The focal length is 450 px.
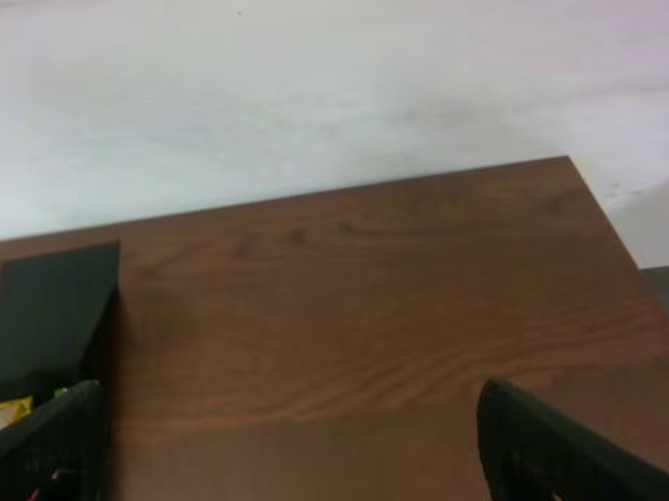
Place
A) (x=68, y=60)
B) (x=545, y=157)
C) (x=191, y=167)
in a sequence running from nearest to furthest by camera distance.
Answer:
1. (x=68, y=60)
2. (x=191, y=167)
3. (x=545, y=157)

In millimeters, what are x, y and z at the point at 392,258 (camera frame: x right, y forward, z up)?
(83, 680, -11)

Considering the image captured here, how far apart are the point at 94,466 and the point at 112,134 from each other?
0.620 metres

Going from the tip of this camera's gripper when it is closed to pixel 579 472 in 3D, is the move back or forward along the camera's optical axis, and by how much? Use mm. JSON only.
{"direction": "back", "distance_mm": 28}

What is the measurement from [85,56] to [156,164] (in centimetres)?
18.5

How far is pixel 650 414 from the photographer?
0.561m

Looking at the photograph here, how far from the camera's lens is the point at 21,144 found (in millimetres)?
591

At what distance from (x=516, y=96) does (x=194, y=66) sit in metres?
0.446

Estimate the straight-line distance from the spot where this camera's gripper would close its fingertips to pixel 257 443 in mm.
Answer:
497

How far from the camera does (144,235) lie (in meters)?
0.712

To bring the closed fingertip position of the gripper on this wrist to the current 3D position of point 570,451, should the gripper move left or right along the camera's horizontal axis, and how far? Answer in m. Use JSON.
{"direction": "right", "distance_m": 0.044}

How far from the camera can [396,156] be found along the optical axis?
2.375ft

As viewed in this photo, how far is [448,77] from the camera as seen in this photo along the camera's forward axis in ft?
2.032

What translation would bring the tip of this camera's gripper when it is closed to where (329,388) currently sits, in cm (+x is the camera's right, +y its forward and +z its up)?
(0.3, 48.2, -14.2)

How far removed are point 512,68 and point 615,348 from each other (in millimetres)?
384

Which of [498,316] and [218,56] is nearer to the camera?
[218,56]

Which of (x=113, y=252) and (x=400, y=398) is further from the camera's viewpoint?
(x=113, y=252)

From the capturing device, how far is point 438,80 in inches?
24.44

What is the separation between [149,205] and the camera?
0.725m

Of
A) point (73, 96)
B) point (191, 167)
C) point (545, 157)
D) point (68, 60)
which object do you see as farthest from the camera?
point (545, 157)

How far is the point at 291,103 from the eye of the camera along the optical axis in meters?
0.613

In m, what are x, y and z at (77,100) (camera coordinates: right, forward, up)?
(-0.335, 0.554, 0.196)

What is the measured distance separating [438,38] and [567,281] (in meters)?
0.370

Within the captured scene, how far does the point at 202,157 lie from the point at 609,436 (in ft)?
2.068

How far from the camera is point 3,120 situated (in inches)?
21.94

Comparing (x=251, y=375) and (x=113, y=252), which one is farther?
(x=113, y=252)

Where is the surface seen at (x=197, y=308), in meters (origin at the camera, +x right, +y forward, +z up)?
(-0.200, 0.640, -0.084)
